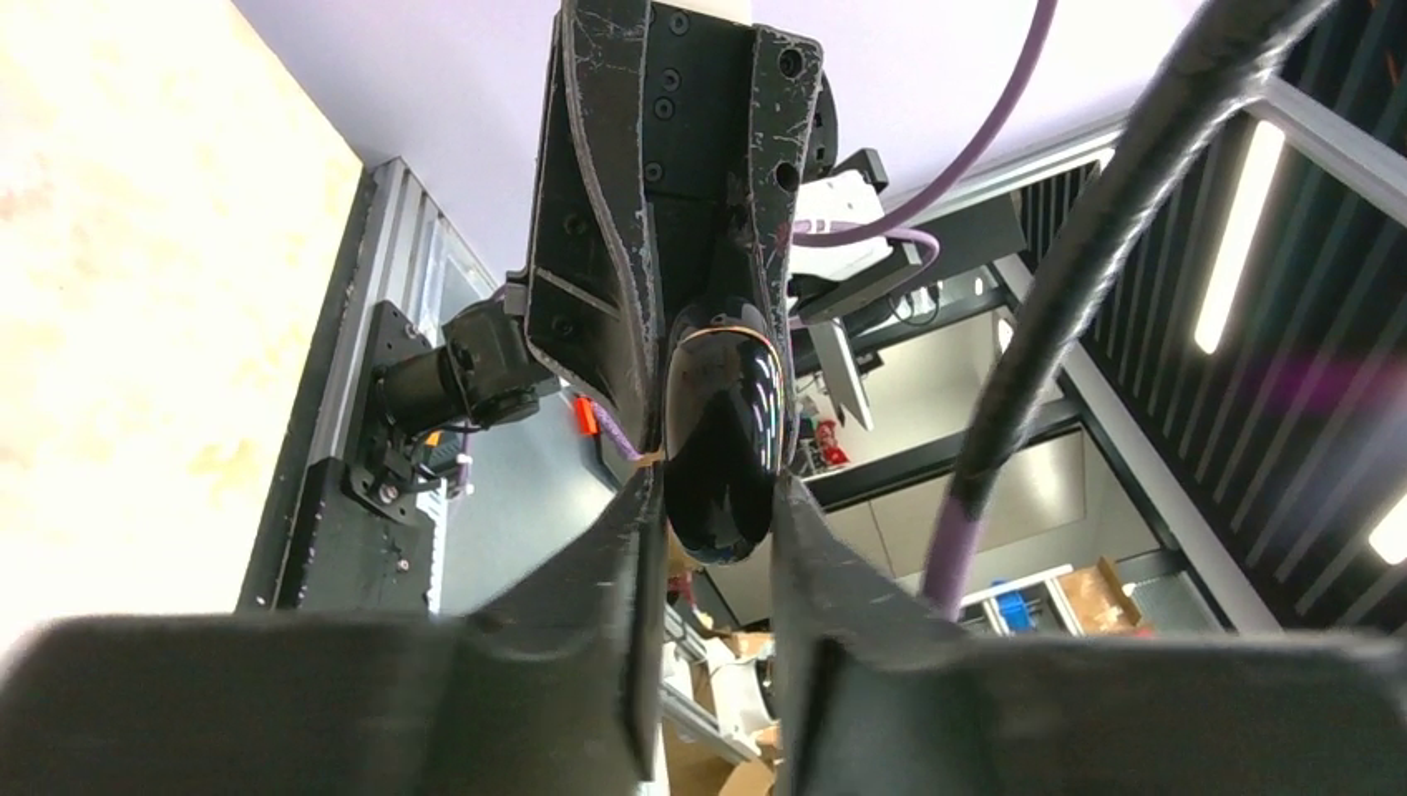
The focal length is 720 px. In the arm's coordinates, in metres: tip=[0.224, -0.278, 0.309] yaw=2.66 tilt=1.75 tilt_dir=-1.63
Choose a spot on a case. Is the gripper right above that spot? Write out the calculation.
Case: pixel (717, 440)
Where the gripper would land: left of the image
Gap right in the image ≈ -0.017 m (as if seen from straight overhead; perspective puts the point's pixel right of the landing spot)
Gap up in the image ≈ -0.016 m
Image right, in the arm's axes = (cos(yaw), sin(yaw)) = (cos(2.66), sin(2.66)) = (-0.886, 0.463)
Image up, in the arm's axes = (-sin(yaw), cos(yaw)) = (-0.463, -0.886)
Move = gap right × image right + gap up × image up = -0.017 × (-0.886, 0.463) + (-0.016) × (-0.463, -0.886) = (0.022, 0.006) m
New position = tip + move = (0.224, -0.278) + (0.022, 0.006) = (0.246, -0.272) m
Length of the move = √(0.022² + 0.006²) = 0.023 m
Lined up (within 0.02 m)? 0.023 ≥ 0.02, so no
